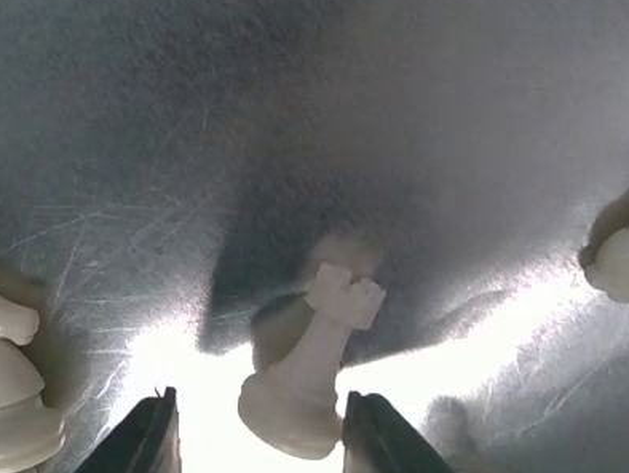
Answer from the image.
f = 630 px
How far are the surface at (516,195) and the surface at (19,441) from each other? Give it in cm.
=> I'd say 8.7 cm.
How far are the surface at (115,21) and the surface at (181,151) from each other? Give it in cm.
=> I'd say 2.2 cm.
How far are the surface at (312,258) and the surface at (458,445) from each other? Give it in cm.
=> I'd say 4.4 cm.
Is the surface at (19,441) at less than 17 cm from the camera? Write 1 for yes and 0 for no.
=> 1
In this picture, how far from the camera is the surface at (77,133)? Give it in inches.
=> Depth: 3.7 in.
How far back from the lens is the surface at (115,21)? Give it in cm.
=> Somewhere near 9.0 cm.
